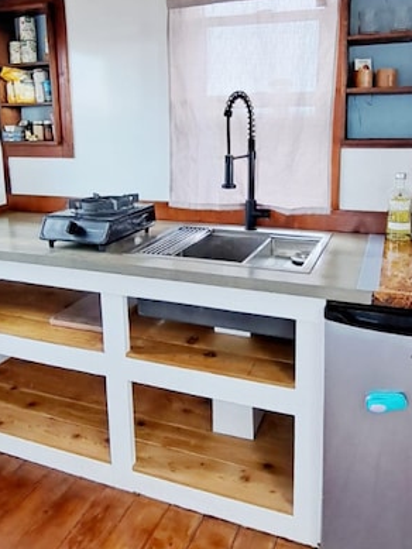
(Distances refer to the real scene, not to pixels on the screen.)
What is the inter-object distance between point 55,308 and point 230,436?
3.17 feet

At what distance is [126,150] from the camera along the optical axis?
8.02ft

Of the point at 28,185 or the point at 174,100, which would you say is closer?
the point at 174,100

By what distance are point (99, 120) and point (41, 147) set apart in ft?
1.27

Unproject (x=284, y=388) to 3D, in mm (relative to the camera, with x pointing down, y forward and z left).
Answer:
(349, 1681, -245)

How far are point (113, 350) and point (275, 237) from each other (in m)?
0.80

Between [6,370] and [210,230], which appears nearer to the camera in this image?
[210,230]

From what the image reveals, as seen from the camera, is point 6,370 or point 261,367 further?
point 6,370

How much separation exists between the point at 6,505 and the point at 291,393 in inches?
46.6

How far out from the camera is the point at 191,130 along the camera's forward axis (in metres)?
2.24

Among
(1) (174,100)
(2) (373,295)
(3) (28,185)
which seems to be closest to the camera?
(2) (373,295)

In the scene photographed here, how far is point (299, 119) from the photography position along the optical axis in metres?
2.06

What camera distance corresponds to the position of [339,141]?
6.67ft

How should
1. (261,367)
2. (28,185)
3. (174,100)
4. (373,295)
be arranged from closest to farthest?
1. (373,295)
2. (261,367)
3. (174,100)
4. (28,185)

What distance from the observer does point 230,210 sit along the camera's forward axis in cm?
231

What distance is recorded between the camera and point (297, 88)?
6.64 ft

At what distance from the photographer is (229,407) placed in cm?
216

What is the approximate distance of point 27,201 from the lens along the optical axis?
2741 mm

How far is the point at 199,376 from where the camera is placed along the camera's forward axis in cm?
180

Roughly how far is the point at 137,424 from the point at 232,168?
1.19 meters

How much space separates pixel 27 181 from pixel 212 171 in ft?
3.61

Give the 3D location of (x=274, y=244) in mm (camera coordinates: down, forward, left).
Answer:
(-137, 2132, -282)

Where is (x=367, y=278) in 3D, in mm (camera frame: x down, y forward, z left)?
(2, 1565, -485)
